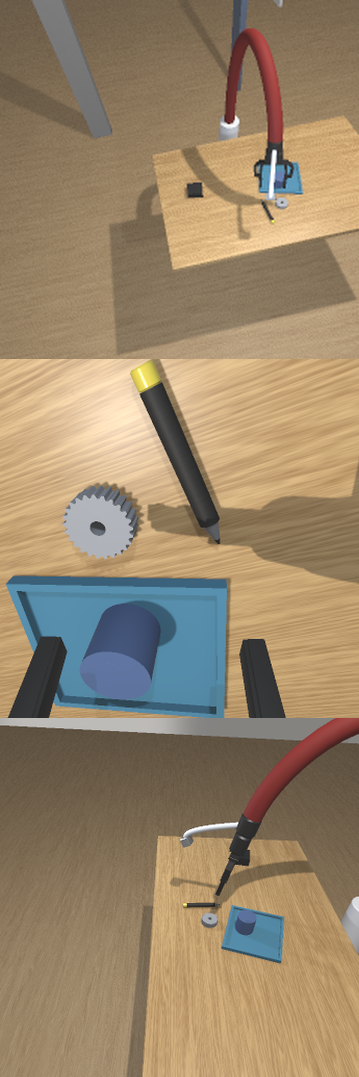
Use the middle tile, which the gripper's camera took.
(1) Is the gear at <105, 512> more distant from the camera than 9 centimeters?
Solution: Yep.
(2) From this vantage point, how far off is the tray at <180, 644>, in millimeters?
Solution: Its depth is about 260 millimeters.
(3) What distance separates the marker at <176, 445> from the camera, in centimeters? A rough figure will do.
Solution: Depth: 17 centimeters.
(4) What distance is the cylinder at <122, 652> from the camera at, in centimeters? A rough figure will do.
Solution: Close to 20 centimeters.
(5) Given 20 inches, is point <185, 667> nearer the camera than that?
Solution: Yep.
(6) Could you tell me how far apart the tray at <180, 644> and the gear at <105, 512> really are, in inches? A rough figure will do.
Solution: About 5 inches.
